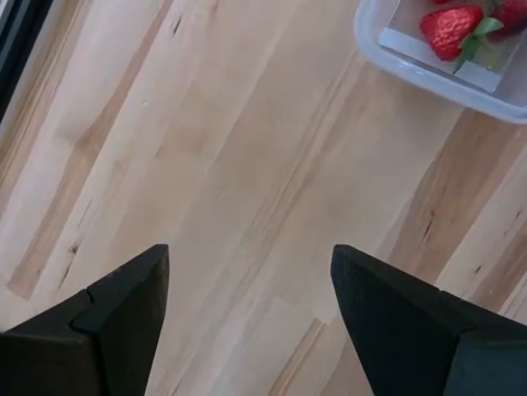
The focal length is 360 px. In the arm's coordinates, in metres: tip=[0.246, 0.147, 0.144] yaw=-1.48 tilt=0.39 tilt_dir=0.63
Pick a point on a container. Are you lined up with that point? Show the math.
Container: at (522, 91)
Spot straight below the gripper: (284, 223)
Offset right in the image ≈ 0.154 m
Offset up in the image ≈ 0.088 m
Image right, in the arm's axes = (cos(yaw), sin(yaw)) = (cos(-1.48), sin(-1.48)) = (0.091, -0.996)
Image up, in the arm's axes = (-sin(yaw), cos(yaw)) = (0.996, 0.091)
Move = offset right × image right + offset up × image up = 0.154 × (0.091, -0.996) + 0.088 × (0.996, 0.091) = (0.102, -0.145) m
Target = tip + move = (0.246, 0.147) + (0.102, -0.145) = (0.348, 0.002) m
Distance to move = √(0.102² + (-0.145)²) = 0.177 m
Lined up (within 0.02 m)? 0.177 ≥ 0.02, so no
